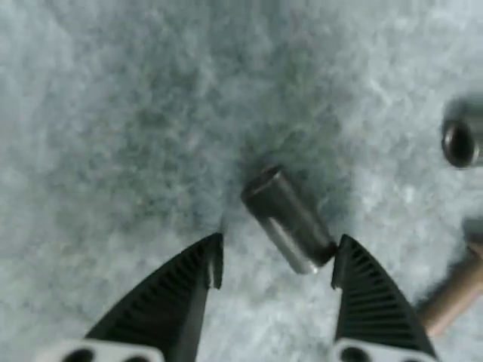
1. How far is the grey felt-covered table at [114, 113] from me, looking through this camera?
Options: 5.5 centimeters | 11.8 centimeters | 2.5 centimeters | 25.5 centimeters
11.8 centimeters
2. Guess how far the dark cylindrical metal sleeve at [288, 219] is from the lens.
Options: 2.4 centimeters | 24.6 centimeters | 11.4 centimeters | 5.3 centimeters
11.4 centimeters
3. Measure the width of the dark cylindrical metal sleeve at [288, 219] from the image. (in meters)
0.018 meters
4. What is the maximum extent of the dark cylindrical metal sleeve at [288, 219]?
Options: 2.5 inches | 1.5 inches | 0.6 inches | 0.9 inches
1.5 inches
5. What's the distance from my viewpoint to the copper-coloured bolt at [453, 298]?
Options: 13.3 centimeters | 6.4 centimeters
13.3 centimeters
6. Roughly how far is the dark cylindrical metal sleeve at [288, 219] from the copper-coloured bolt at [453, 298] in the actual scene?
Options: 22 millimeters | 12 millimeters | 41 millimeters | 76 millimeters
76 millimeters
